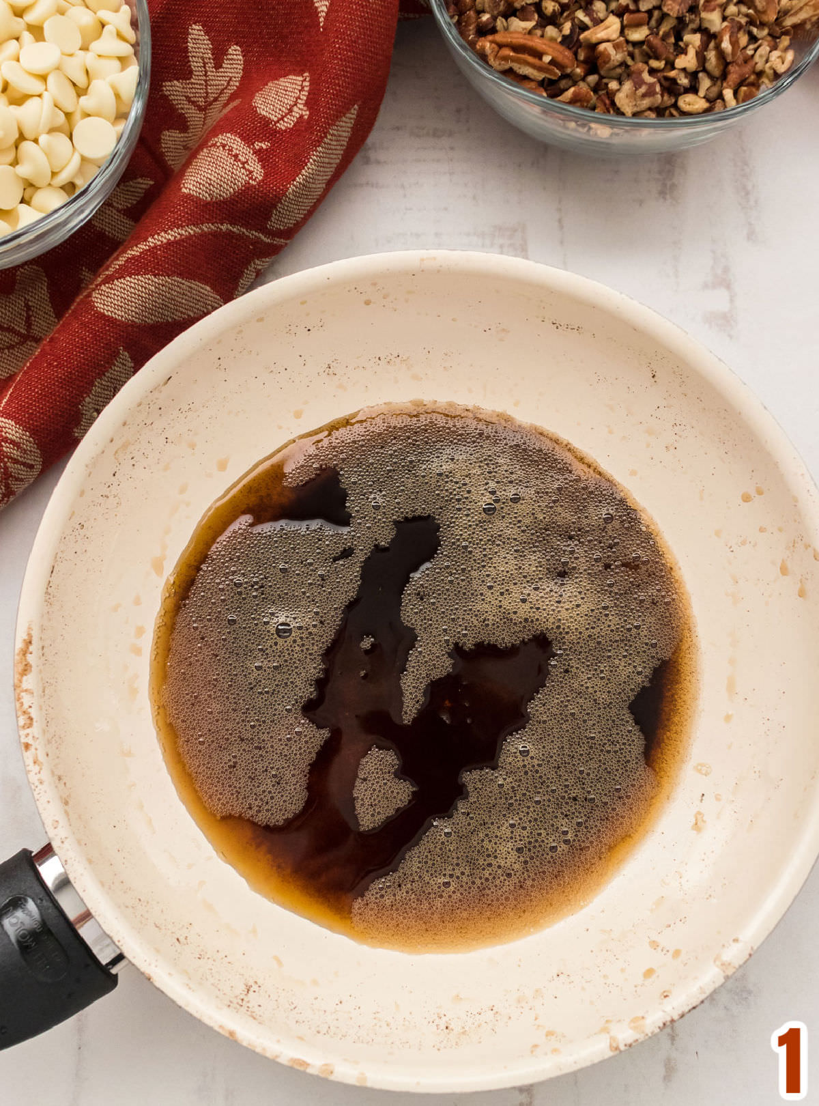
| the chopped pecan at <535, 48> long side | 3 cm |
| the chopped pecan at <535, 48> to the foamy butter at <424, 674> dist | 19 cm |
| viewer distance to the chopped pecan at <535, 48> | 38 cm |
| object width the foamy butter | 17 cm |
